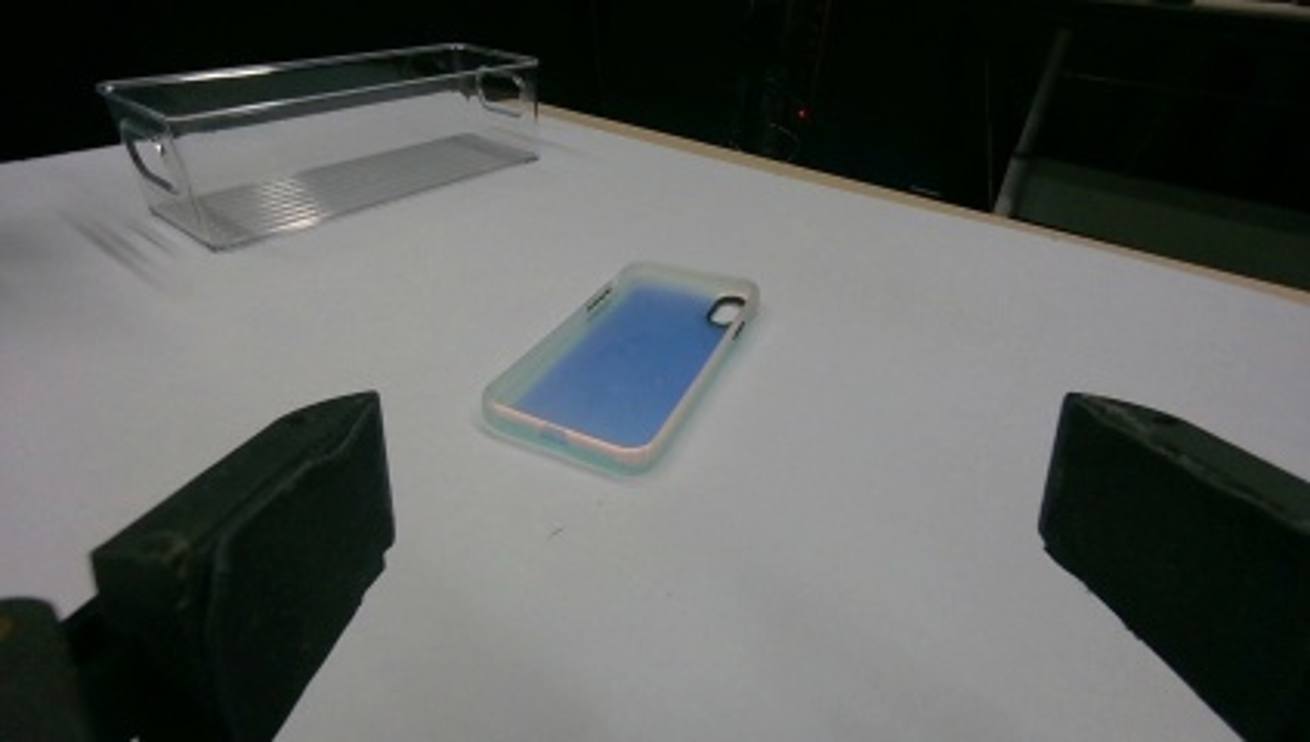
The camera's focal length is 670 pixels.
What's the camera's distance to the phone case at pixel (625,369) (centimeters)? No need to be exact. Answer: The phone case at pixel (625,369) sits about 29 cm away.
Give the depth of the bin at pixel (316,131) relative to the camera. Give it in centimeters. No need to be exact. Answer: Estimated at 39 cm.
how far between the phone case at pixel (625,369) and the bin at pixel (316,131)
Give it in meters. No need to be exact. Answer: approx 0.25 m
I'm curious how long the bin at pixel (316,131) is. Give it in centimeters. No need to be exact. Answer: Approximately 26 cm.
